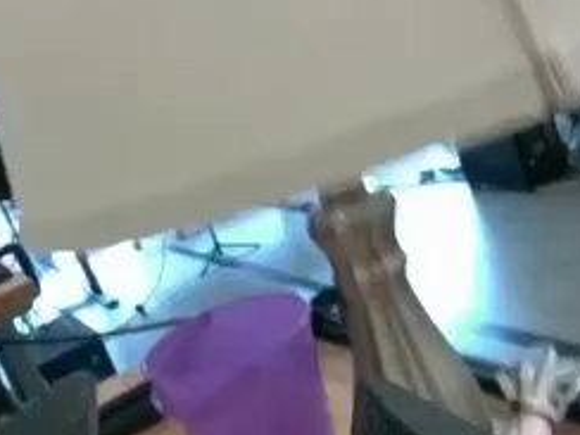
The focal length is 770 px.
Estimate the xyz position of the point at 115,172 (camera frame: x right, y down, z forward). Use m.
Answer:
(-0.053, -0.014, 0.230)

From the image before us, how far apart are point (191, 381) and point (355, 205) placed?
0.278m

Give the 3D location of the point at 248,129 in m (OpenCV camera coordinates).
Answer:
(-0.012, -0.023, 0.210)

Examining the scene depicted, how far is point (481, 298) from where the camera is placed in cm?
293.1

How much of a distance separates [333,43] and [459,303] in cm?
283.3

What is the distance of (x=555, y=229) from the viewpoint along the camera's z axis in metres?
3.274

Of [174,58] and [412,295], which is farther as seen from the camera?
[412,295]

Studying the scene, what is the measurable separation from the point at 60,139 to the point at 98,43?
33 millimetres

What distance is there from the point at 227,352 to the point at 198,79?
0.499 m

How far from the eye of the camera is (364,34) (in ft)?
0.679

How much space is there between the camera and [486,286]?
2998 mm

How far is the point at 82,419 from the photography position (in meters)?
0.087

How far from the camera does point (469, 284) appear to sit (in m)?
3.071

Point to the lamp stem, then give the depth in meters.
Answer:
(391, 307), 0.341 meters

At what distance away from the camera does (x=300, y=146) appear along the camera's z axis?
20.6 cm

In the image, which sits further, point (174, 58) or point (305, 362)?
point (305, 362)

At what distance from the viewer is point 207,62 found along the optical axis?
21.7cm

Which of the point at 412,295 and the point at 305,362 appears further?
the point at 305,362
